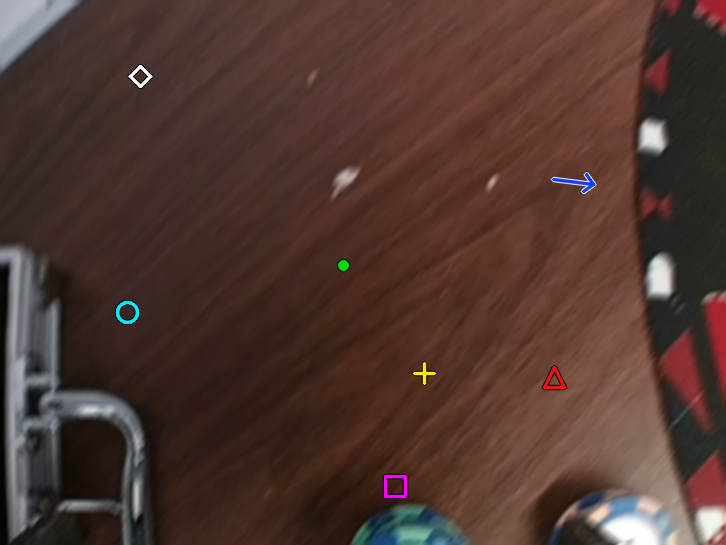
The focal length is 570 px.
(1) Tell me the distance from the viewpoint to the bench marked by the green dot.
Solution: 0.205 m
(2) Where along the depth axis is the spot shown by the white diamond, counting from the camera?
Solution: 0.231 m
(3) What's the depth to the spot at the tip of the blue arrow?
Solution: 0.207 m
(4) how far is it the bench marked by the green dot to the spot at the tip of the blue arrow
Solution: 0.102 m
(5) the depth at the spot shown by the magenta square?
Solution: 0.186 m
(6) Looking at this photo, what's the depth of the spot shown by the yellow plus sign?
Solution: 0.194 m
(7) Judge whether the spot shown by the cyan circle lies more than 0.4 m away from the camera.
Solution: No
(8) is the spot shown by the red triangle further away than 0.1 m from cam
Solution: Yes
